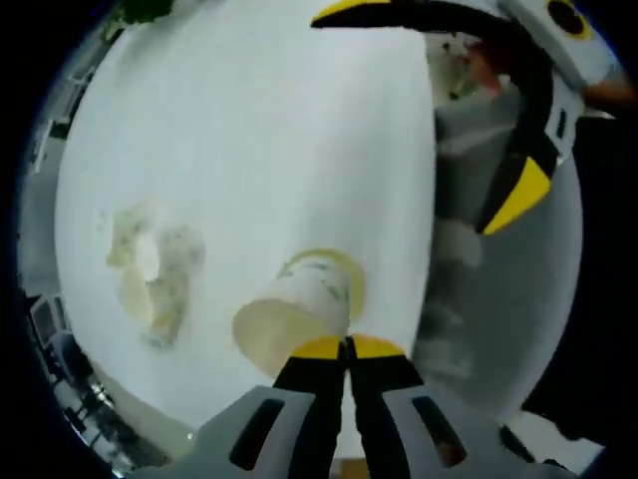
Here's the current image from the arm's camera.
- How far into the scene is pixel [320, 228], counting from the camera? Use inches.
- around 9.4 inches
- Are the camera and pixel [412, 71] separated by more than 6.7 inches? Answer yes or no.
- yes
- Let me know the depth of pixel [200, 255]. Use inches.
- around 9.0 inches
